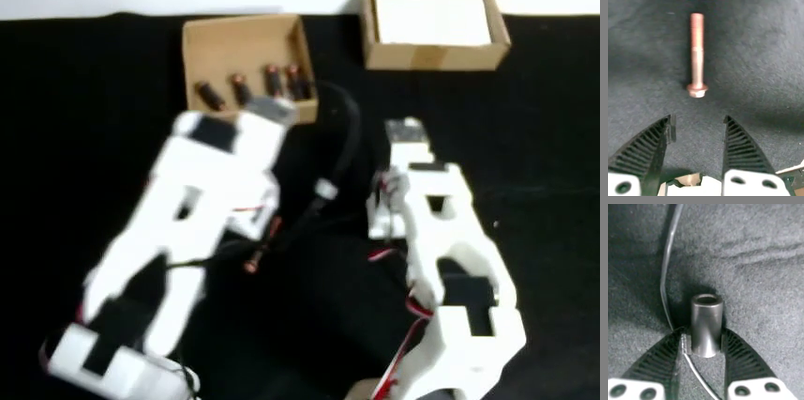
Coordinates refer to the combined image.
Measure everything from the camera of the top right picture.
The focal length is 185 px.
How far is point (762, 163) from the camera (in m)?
0.086
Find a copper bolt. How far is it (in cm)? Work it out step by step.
Pixel: (697, 55)
Edges: (697, 13), (697, 97)
Span in pixels = 97 - 13 = 84 px
Actual span ~ 7.2 cm
Depth = focal length * actual span / span in pixels = 185 * 7.2 / 84 = 15.9 cm
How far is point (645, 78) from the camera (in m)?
0.181
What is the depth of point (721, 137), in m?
0.218
